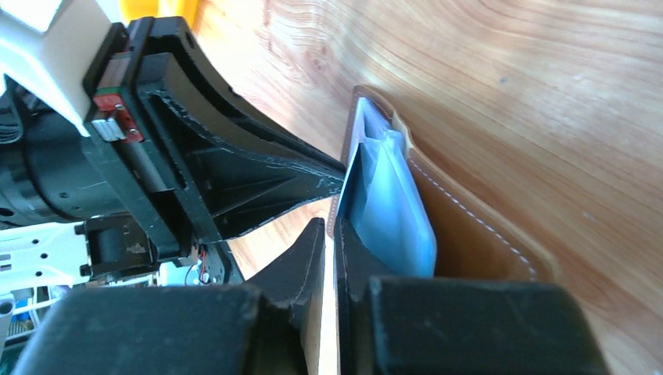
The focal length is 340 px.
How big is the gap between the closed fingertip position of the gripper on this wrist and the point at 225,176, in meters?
0.053

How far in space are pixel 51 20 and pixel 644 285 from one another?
195 millimetres

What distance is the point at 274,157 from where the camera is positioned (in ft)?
0.529

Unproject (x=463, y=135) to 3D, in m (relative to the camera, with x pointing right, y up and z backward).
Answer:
(0.058, 0.022, -0.144)

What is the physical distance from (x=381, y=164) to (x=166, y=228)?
0.329 ft

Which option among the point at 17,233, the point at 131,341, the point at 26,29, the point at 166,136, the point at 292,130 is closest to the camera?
the point at 131,341

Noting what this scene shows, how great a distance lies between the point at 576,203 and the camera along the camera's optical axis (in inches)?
4.44

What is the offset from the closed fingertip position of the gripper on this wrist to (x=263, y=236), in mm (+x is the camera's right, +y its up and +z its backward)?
(-59, -33, -185)

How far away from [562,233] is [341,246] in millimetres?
79

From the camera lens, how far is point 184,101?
0.122 metres

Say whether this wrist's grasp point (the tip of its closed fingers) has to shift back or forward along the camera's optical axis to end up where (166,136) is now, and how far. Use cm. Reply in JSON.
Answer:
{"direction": "back", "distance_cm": 2.4}

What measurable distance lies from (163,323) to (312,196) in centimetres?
16.4

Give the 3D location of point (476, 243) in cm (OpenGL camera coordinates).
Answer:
(6.1, -2.4, -13.6)

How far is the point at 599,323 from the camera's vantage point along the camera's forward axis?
0.112m

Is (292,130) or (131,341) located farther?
(292,130)

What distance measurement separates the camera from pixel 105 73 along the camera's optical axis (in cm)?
11.4

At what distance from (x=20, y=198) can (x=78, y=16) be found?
78mm

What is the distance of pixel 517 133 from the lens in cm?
12.6

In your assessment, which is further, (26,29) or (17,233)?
(17,233)

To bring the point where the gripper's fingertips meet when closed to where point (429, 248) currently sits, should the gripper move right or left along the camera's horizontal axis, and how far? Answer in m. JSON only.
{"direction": "right", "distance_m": 0.040}

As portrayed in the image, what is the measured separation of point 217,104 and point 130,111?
0.050 metres

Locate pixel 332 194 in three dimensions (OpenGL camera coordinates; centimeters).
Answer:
(0.3, -0.5, -19.8)

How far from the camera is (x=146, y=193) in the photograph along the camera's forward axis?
13.7 cm

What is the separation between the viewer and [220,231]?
176 millimetres

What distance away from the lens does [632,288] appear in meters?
0.103

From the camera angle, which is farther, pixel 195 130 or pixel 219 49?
pixel 219 49

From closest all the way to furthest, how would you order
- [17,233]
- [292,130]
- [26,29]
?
1. [26,29]
2. [292,130]
3. [17,233]
